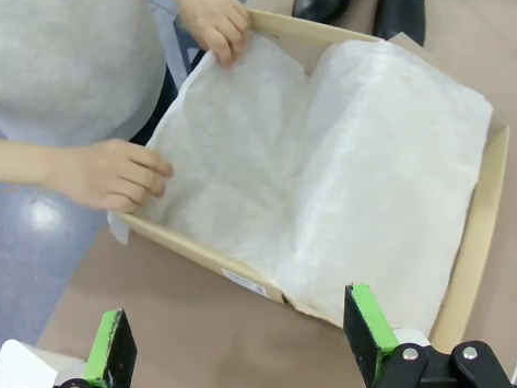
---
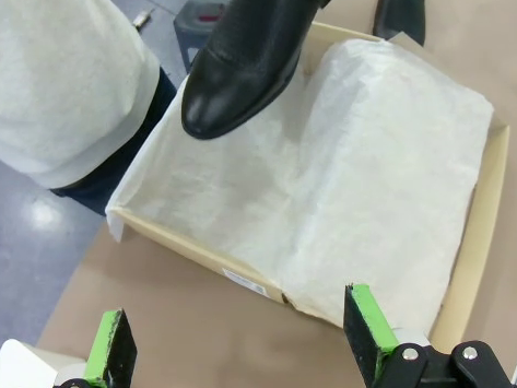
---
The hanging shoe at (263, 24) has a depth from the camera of 30 cm.
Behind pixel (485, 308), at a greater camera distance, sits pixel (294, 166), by 11 cm.
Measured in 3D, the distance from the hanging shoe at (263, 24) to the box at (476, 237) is 36 cm.
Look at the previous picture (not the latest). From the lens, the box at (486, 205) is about 46 cm away.
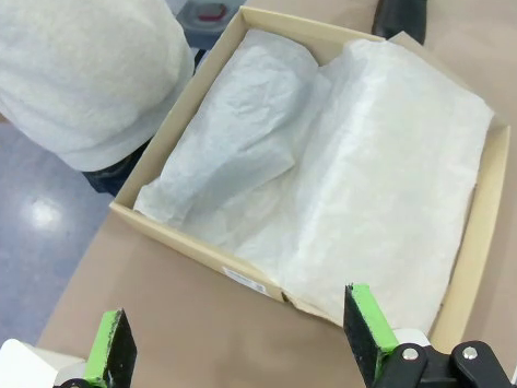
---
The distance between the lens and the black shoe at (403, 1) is 55 cm.
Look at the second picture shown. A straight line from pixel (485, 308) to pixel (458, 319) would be 6 cm long.
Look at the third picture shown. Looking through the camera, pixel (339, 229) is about 39 cm away.
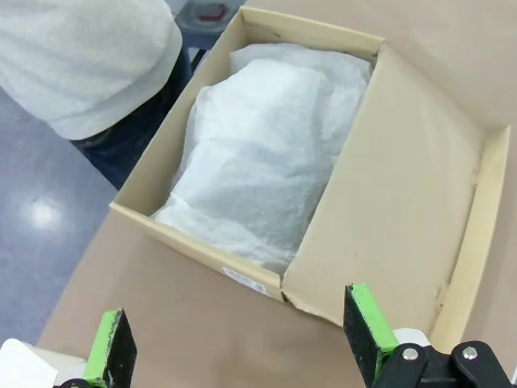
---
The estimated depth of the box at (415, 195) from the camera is 44 cm.
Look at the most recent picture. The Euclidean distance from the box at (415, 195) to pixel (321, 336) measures 20 cm.
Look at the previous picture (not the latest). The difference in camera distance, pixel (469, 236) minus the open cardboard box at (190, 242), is 7 cm.
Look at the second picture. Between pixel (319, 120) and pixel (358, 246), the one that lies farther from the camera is pixel (319, 120).
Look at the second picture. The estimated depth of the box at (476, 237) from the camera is 45 cm.
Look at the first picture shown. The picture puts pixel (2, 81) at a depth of 42 cm.
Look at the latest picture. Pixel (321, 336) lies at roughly 45 cm from the camera.
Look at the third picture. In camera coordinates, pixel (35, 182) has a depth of 181 cm.
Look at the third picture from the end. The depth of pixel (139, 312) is 50 cm.
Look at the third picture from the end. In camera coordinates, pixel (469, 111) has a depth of 46 cm.
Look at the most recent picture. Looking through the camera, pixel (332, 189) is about 39 cm away.
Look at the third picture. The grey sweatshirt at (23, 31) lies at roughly 39 cm from the camera.
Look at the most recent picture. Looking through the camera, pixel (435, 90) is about 48 cm away.
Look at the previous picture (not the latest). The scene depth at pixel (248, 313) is 48 cm.
